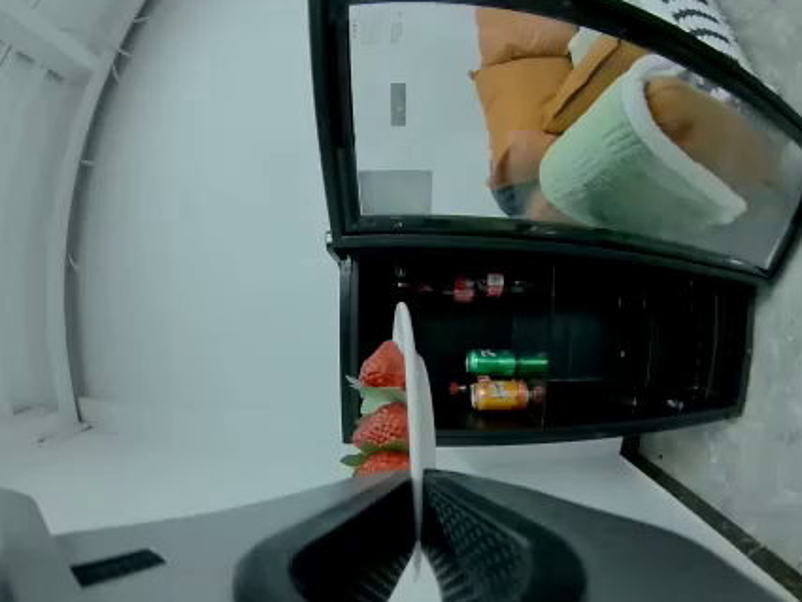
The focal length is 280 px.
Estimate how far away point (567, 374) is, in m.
0.834
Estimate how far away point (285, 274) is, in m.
0.955
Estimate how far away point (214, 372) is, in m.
0.998
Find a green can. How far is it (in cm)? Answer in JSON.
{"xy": [482, 359], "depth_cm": 67.5}
